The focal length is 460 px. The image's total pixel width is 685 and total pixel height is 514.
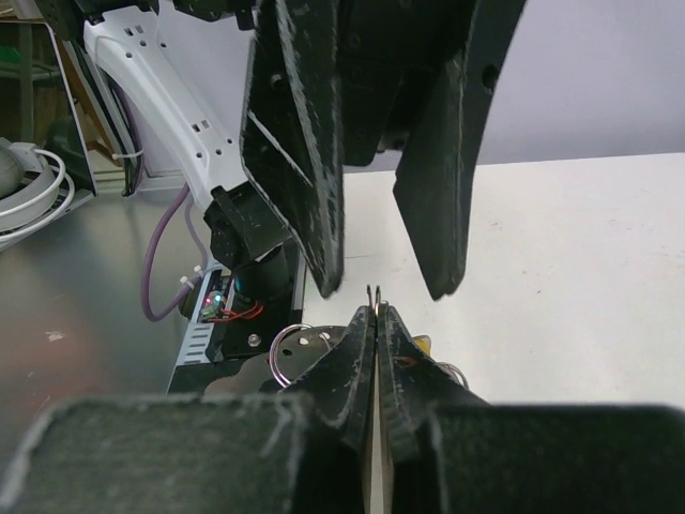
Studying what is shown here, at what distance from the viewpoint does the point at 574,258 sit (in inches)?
21.43

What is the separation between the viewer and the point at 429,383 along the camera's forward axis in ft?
0.27

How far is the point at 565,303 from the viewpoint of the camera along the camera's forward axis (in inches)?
19.37

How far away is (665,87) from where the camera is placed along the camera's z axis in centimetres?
68.9

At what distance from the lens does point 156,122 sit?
44.5 centimetres

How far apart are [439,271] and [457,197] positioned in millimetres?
28

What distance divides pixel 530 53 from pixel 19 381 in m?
0.76

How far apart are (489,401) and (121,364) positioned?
0.38m

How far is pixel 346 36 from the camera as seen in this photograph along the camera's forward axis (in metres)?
0.17

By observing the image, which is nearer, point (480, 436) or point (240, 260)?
point (480, 436)

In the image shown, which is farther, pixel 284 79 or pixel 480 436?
pixel 284 79

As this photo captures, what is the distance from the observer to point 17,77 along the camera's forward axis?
718 mm

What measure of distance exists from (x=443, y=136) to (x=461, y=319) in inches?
13.91

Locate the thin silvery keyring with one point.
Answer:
[374,291]

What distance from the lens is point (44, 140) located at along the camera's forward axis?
747 millimetres

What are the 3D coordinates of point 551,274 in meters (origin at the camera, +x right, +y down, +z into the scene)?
(0.249, 0.021, 0.528)

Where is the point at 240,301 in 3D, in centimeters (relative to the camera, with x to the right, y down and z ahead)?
(-11.6, 5.1, 54.0)

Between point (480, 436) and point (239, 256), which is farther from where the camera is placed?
point (239, 256)
